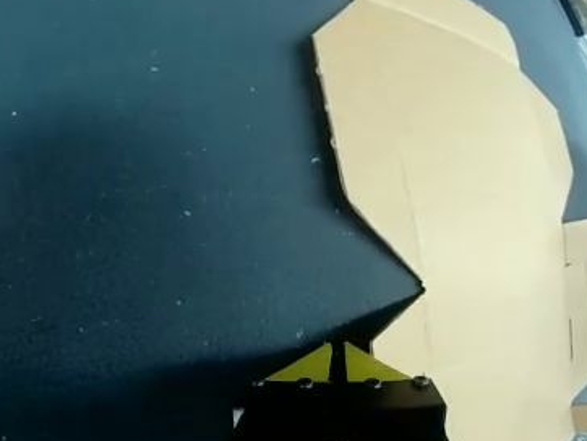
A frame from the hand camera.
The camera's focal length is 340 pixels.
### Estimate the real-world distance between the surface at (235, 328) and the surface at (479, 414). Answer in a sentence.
I get 14.0 cm.

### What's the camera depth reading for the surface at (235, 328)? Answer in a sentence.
The surface at (235, 328) sits about 9.6 cm away.

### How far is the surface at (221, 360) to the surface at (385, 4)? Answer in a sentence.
The distance is about 18.0 cm.

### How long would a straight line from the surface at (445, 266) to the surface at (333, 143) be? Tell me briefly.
Best guess: 7.5 cm.

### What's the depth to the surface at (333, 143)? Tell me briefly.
Approximately 12.1 cm.

